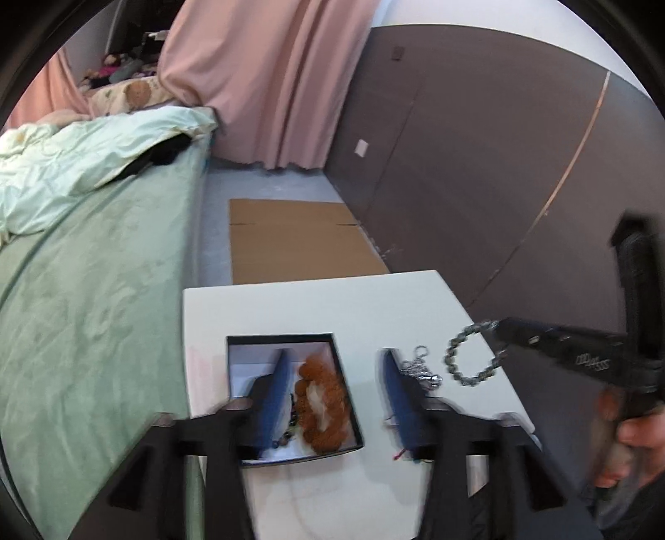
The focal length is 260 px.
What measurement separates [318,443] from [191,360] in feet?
0.53

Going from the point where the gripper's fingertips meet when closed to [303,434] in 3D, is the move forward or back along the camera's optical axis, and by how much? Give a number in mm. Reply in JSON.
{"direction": "forward", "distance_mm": 85}

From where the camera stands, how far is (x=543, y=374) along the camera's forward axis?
0.53 meters

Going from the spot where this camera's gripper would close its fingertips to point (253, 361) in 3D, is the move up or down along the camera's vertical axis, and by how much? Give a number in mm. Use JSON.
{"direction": "down", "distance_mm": 43}

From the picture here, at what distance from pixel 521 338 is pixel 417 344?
0.643ft

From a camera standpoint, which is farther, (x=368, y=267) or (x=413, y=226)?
(x=368, y=267)

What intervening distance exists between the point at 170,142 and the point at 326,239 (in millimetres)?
842

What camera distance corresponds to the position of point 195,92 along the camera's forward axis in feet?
3.07

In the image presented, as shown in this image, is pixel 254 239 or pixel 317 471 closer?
pixel 317 471

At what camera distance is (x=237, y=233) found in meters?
1.09

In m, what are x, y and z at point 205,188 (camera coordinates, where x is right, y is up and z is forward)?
(-0.744, 0.581, 1.272)

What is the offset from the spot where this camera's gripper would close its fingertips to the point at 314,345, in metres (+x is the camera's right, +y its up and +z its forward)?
(-0.019, -0.022, 0.120)

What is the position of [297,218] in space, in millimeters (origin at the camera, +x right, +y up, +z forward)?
(-189, 365, 1290)

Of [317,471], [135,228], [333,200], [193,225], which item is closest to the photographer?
[317,471]

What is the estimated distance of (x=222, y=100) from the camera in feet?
3.48

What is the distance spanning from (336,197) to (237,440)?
1635 millimetres

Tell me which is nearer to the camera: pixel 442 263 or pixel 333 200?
pixel 442 263

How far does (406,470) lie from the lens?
0.22m

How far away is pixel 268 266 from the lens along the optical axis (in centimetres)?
100.8

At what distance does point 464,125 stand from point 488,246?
0.45 metres

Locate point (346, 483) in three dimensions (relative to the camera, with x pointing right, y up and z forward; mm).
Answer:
(13, -194, 201)

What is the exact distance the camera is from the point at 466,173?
738mm

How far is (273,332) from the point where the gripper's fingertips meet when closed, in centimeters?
18.8

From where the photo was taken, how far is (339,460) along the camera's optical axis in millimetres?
219

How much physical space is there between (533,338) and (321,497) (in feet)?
0.77

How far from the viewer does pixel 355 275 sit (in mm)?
1115

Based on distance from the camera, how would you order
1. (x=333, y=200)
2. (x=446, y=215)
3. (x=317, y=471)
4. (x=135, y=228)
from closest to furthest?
(x=317, y=471) → (x=135, y=228) → (x=446, y=215) → (x=333, y=200)
